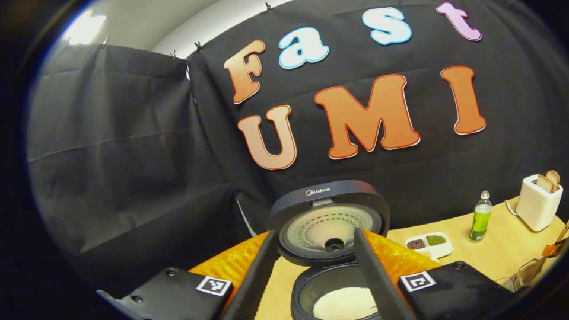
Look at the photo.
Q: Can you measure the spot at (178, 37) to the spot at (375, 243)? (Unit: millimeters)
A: Best guess: 1919 mm.
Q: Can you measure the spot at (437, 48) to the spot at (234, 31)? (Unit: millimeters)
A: Best guess: 1099 mm.
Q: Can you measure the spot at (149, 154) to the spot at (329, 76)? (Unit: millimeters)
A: Best guess: 873 mm.
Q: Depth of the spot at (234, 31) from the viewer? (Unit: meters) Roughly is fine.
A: 0.88 m, roughly.
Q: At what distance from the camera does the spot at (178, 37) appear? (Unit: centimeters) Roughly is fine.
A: Depth: 113 cm.
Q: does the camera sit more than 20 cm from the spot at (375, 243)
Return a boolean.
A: False
